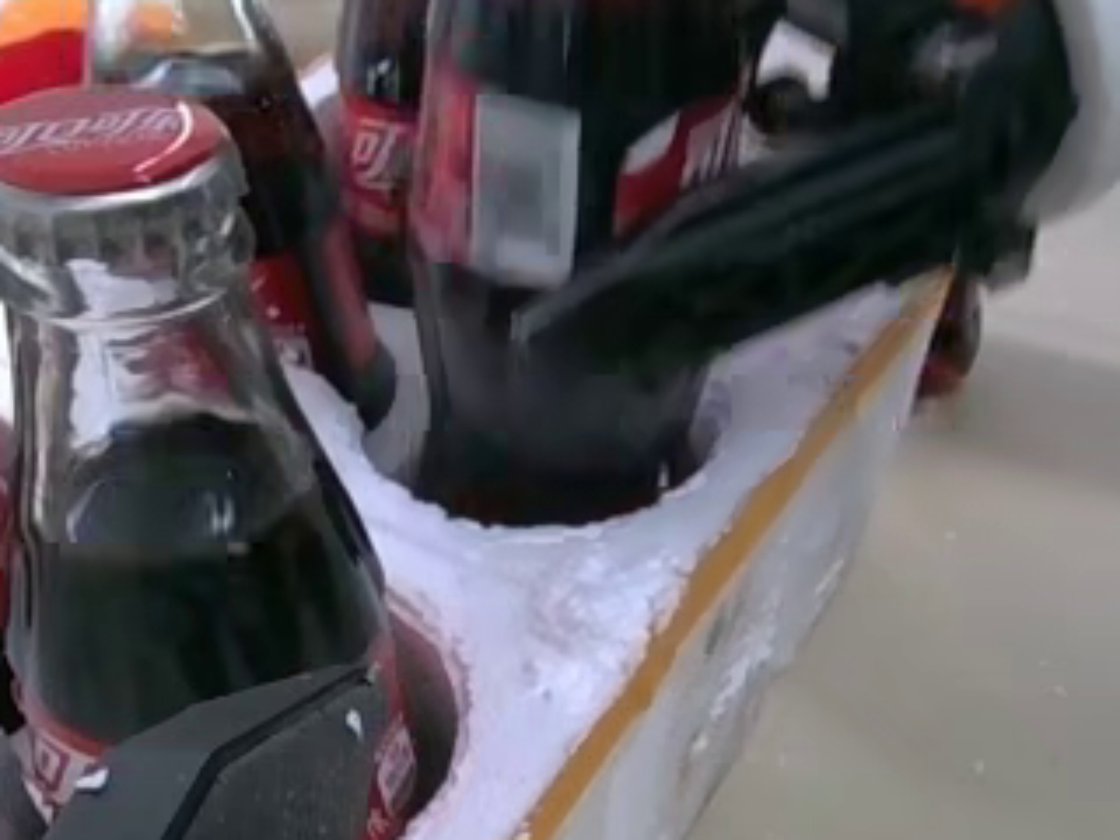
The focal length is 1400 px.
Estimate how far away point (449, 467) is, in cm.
24.9
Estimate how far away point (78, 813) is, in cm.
7.4
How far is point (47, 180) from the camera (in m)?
0.139
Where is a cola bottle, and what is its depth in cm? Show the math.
Position in the image: (579, 99)
Opposite edges: (420, 122), (733, 156)
Size in pixels = √((733 - 420)² + (156 - 122)²) = 315 px
Physical size ≈ 5.0 cm
Distance = focal length × physical size / size in pixels = 1400 × 5.0 / 315 = 22.2 cm
